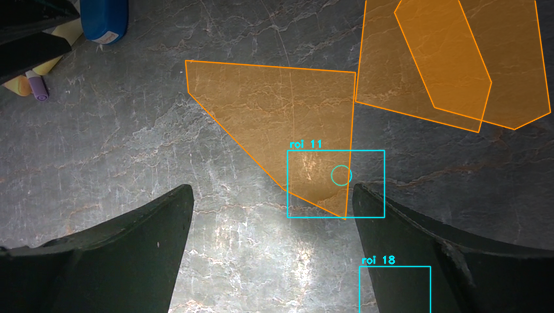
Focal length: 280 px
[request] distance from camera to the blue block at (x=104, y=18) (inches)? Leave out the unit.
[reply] 9.5
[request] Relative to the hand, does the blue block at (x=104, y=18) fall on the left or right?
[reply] left
